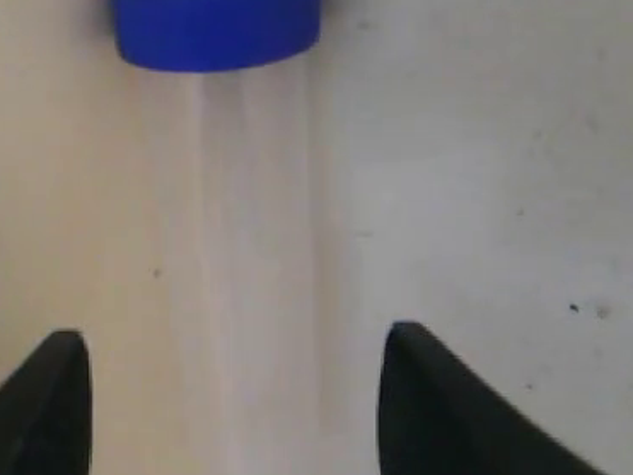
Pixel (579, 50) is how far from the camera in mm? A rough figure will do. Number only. 133
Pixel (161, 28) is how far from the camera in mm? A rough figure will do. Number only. 126
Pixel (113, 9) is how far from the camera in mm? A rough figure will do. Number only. 133
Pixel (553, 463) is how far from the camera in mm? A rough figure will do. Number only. 87
